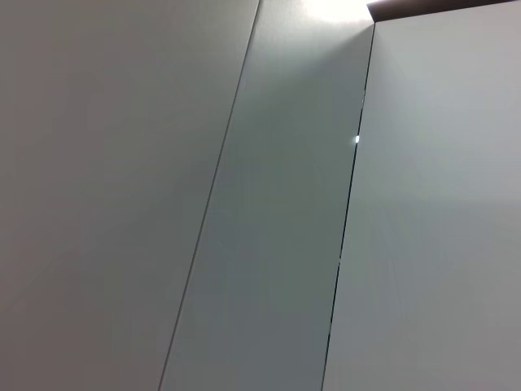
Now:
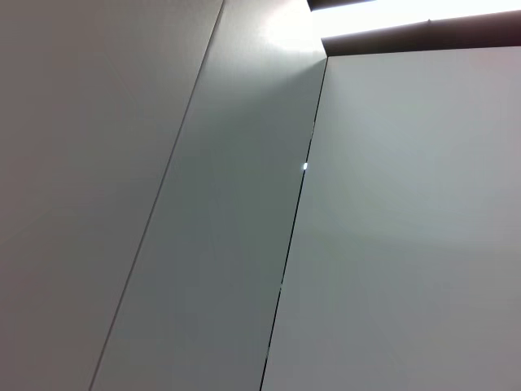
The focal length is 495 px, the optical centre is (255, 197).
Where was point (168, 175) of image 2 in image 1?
[222, 154]
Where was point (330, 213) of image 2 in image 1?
[384, 183]
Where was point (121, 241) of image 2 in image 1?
[183, 218]
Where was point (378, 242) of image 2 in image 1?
[436, 208]
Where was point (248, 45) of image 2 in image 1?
[292, 19]
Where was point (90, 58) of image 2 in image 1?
[143, 47]
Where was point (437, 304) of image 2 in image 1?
[501, 267]
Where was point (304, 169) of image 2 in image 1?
[356, 142]
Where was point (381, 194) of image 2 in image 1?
[437, 159]
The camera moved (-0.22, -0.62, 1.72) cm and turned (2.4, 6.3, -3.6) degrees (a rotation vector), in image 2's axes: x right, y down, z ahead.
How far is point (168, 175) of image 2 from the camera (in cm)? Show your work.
Same point in image 1: (222, 154)
Lens distortion: small
Corrected for the turn = (222, 154) rotated by (-2.4, -6.3, 3.6) degrees = (169, 171)
Shift in y = 171 - 175 = -4 px, too small to triangulate
Depth ~ 58.1 cm
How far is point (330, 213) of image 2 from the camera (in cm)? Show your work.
Same point in image 1: (384, 183)
Lens distortion: small
Corrected for the turn = (384, 183) rotated by (-2.4, -6.3, 3.6) degrees = (327, 210)
Shift in x = 327 - 330 = -3 px, too small to triangulate
Depth ~ 93.1 cm
